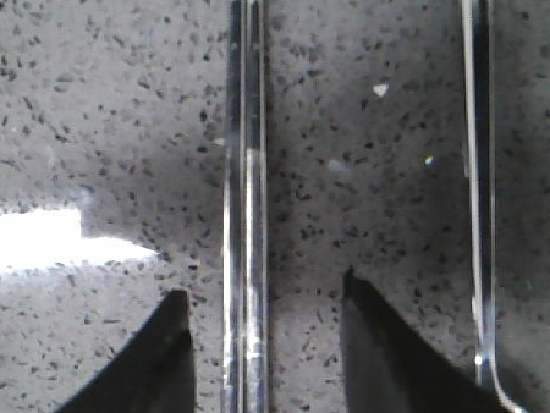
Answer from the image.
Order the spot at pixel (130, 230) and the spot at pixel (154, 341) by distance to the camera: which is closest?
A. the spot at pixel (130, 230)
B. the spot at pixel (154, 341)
B
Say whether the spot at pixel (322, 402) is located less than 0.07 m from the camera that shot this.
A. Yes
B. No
B
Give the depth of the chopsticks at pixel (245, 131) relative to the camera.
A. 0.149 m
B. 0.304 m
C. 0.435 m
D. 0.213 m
A
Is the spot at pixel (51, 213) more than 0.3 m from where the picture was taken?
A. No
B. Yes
A
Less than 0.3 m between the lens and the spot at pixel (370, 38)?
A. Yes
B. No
A
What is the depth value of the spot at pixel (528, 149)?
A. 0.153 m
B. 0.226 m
A
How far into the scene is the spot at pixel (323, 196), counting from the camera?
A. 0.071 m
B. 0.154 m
B
